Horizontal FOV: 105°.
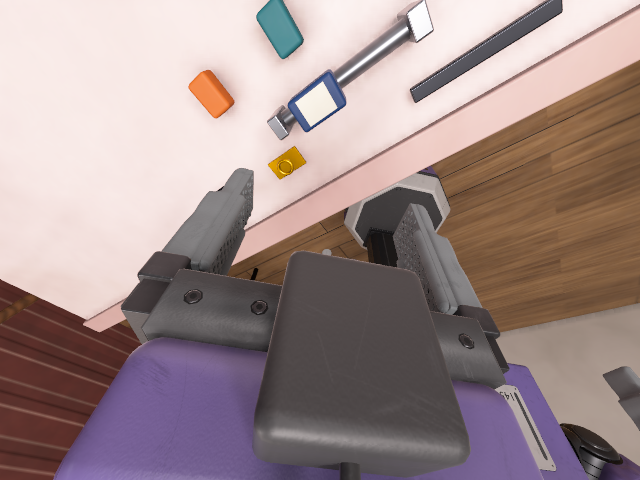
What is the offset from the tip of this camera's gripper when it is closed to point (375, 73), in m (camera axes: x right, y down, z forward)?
(0.083, -0.244, 0.239)

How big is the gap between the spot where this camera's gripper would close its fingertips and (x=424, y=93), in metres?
0.361

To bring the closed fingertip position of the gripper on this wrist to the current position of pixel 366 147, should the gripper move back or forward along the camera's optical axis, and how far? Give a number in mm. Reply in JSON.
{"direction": "forward", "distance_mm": 316}

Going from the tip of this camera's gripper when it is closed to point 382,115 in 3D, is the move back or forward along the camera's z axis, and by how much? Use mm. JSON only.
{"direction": "forward", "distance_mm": 278}

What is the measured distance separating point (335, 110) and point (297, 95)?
0.175 ft

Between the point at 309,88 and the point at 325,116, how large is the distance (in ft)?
0.127

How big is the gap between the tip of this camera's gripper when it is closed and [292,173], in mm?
384

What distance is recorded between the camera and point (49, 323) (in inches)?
85.25

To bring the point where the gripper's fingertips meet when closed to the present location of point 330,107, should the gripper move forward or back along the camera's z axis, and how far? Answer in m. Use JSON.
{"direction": "forward", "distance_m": 0.172}

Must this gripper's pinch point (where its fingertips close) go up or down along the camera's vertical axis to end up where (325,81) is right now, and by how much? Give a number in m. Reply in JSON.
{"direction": "up", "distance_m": 0.177}

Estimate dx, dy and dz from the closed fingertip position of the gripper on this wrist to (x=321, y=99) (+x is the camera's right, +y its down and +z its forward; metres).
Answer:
(-0.004, -0.162, 0.166)

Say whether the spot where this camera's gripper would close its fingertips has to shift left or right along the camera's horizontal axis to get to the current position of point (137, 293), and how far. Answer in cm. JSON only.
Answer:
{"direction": "left", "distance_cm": 6.1}

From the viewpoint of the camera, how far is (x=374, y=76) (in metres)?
0.398

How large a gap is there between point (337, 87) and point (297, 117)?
0.064m

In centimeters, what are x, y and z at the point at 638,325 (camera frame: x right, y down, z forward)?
(231.6, 62.2, 180.0)

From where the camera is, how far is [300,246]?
1.713 m

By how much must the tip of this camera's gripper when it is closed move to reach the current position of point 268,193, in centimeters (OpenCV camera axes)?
(-12.1, -8.2, 39.6)

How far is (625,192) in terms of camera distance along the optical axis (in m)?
1.312

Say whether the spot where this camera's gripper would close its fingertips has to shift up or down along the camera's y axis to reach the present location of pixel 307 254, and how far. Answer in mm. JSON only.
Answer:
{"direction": "down", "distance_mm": 25}

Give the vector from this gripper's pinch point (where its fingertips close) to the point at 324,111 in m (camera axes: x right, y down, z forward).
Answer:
(0.000, -0.151, 0.175)
